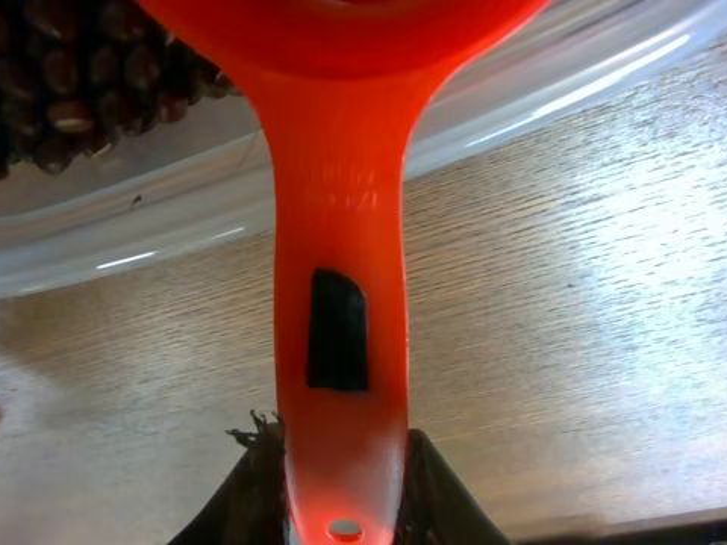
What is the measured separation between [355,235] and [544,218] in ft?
0.331

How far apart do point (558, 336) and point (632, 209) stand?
57 mm

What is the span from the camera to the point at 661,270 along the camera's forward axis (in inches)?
6.59

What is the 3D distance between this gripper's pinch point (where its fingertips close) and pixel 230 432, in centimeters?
15.1

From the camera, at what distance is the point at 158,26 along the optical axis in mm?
75

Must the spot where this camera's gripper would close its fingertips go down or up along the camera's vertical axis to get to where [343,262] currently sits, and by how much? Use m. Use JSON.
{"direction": "up", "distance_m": 0.036}

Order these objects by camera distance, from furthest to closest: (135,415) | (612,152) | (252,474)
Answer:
(135,415)
(612,152)
(252,474)

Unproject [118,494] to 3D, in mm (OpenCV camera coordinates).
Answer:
(-135, 122, 266)

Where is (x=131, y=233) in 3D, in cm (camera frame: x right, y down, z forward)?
(-3.5, -0.6, 7.3)

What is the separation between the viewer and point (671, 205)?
0.151 metres

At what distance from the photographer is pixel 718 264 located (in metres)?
0.165

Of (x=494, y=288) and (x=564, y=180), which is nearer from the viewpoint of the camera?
(x=564, y=180)

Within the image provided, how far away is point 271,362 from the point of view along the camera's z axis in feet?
0.646

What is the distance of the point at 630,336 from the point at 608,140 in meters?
0.085

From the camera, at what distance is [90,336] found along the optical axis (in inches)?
7.45

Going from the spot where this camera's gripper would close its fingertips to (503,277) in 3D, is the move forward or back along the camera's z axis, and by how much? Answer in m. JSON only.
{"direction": "forward", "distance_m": 0.075}

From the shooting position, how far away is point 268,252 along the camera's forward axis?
0.163 metres

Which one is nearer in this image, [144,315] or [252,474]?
[252,474]

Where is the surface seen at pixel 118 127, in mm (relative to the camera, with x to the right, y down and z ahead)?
(-41, -24, 81)

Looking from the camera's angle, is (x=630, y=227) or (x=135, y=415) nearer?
(x=630, y=227)

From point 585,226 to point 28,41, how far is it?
149mm

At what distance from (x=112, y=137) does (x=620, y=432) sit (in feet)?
0.771

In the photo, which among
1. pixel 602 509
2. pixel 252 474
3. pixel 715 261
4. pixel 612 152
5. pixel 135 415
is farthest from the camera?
pixel 602 509

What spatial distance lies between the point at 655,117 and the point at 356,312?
0.111 metres

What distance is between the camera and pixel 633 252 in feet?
0.533

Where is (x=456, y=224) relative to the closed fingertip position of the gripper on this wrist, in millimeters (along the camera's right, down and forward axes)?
(32, -50, 61)

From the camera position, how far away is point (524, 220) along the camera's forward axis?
0.155 m
